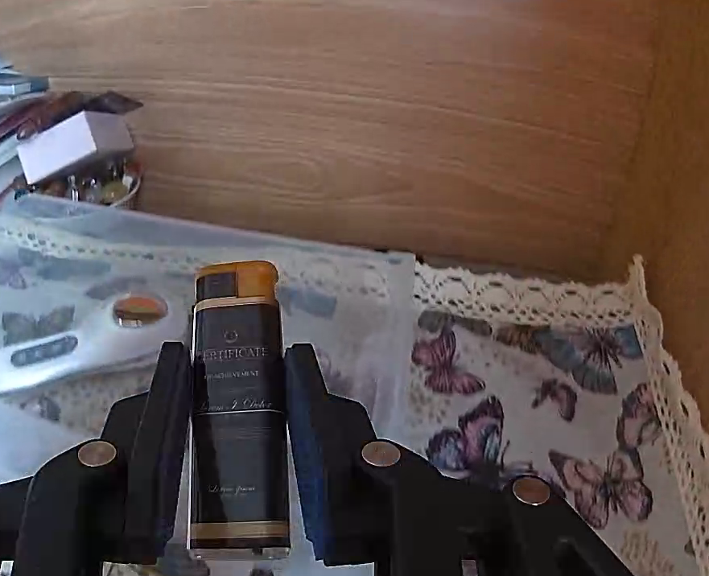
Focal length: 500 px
(1) How far off is the spot at 159,18 from whoever took this picture? Round it.
Solution: About 33 cm
(2) Estimate how far from the lens the dark lighter at 241,415 is. Round it.
Solution: About 11 cm
(3) Is the separation between the butterfly cloth at 526,430 and the camera under 60 cm? Yes or no?
Solution: Yes
